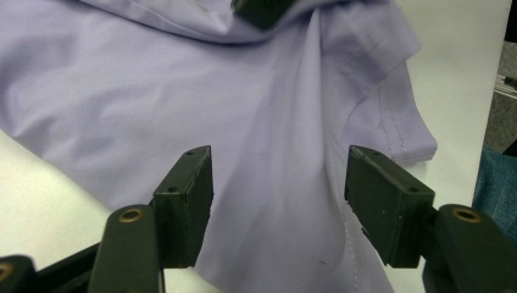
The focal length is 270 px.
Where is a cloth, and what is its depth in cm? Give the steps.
Position in the image: (244, 110)
Endpoints: (26, 146), (435, 146)
Size in the image = 435 - 26 = 409 px
True size ≈ 21.7 cm
Distance = focal length * true size / size in the image = 270 * 21.7 / 409 = 14.3 cm
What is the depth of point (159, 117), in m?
0.144
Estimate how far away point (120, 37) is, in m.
0.174
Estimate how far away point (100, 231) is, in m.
0.127
